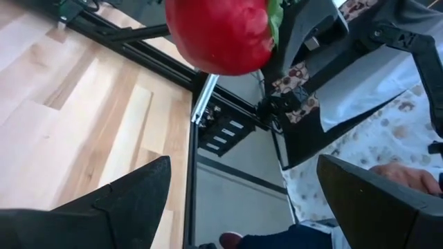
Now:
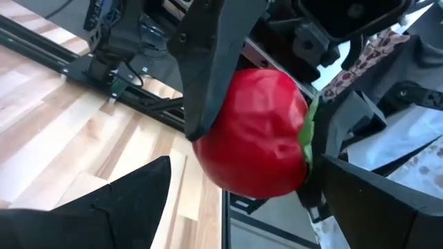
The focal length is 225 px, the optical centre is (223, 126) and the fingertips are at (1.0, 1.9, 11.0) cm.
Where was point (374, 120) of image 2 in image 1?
[337, 23]
